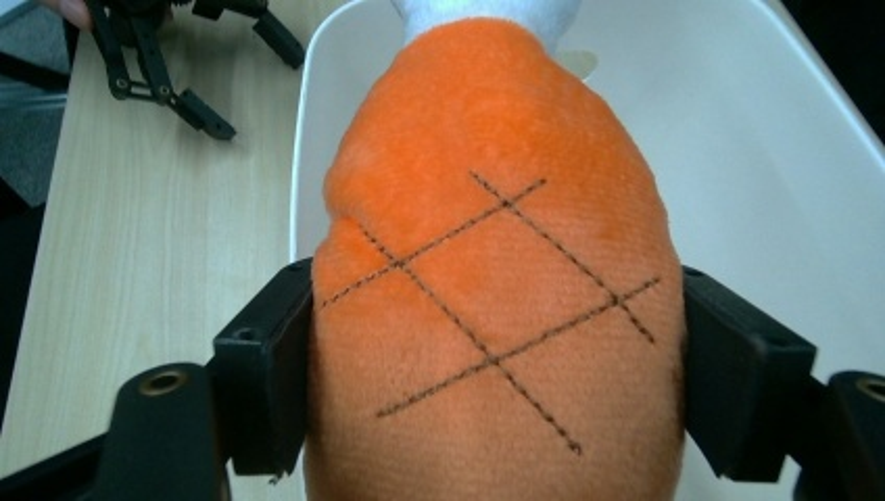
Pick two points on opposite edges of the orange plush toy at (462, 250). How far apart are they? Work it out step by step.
True size: about 6.3 cm
Opposite edges: (318, 250), (673, 250)
Apparent size = 673 - 318 = 355 px
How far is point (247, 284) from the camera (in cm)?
28.7
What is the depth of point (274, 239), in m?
0.301
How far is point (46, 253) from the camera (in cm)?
29.1
